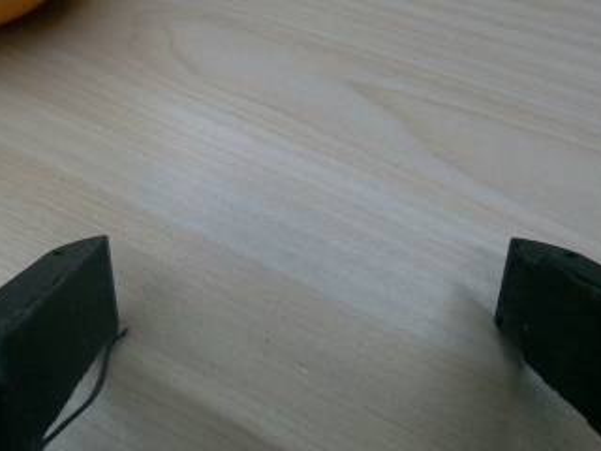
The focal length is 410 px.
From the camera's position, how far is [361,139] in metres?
0.125

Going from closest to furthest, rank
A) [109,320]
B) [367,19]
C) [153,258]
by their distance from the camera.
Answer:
[109,320], [153,258], [367,19]

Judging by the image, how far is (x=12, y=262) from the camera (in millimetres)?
99

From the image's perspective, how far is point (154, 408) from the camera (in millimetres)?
87

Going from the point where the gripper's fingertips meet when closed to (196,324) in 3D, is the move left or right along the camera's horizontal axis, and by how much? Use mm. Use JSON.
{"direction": "left", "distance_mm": 25}

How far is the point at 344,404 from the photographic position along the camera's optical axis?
9.0 cm

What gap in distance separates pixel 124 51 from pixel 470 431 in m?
0.150

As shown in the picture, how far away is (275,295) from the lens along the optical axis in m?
0.100

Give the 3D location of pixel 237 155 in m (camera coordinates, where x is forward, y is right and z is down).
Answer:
(0.119, -0.019, -0.021)

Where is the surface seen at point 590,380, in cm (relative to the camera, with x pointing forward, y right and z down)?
(6.9, 4.7, 2.5)

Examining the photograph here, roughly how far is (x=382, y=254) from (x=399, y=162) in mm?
30

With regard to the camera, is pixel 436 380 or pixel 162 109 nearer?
pixel 436 380

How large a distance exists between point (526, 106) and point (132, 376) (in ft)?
0.456

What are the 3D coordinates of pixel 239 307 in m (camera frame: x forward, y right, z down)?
(0.098, -0.015, 0.020)

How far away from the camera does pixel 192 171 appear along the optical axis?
0.116 m

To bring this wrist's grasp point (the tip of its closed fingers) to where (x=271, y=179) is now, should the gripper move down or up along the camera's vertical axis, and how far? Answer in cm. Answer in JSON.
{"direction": "up", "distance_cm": 2.0}

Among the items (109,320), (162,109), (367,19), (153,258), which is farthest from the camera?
(367,19)

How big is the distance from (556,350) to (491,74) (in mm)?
100

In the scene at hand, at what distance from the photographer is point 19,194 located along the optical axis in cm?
10.9

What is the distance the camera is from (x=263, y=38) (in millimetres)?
143

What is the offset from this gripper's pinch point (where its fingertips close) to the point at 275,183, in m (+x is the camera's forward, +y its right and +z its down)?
(0.003, -0.008, -0.018)

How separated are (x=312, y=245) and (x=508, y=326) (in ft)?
0.162

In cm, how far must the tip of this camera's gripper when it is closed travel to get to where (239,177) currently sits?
2.7

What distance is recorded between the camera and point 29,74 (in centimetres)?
13.0

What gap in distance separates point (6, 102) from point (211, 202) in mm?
78

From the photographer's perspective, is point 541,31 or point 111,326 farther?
point 541,31
